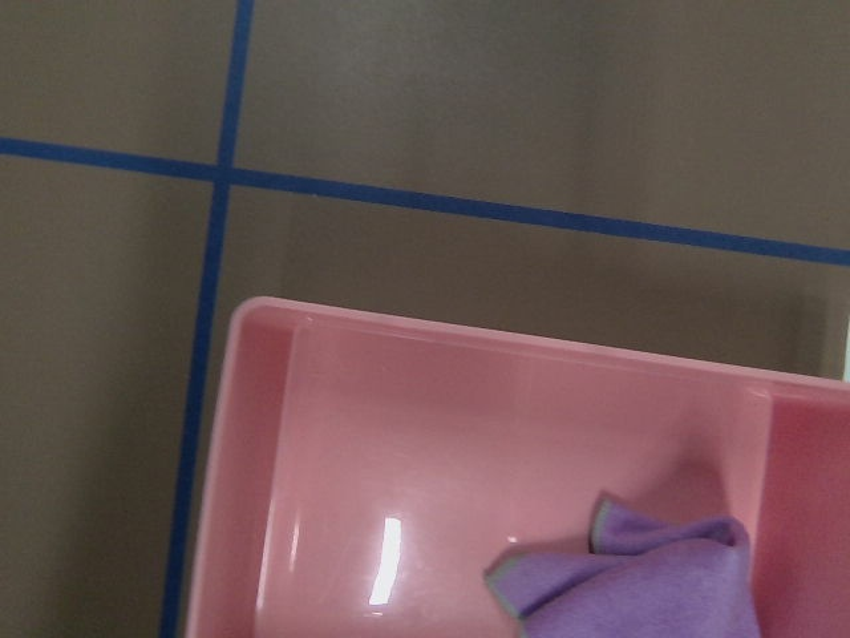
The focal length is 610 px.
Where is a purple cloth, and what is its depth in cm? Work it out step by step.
Position in the image: (636, 585)
Opposite edges: (492, 566), (751, 566)
Span in the image = 751 − 492 = 259 px
Physical span ≈ 14.3 cm
Depth = focal length × physical span / span in the image = 610 × 14.3 / 259 = 33.7 cm
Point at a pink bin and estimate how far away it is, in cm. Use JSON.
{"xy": [399, 467], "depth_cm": 37.7}
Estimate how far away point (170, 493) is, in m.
0.376
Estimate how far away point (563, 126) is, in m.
0.386
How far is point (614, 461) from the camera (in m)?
0.381
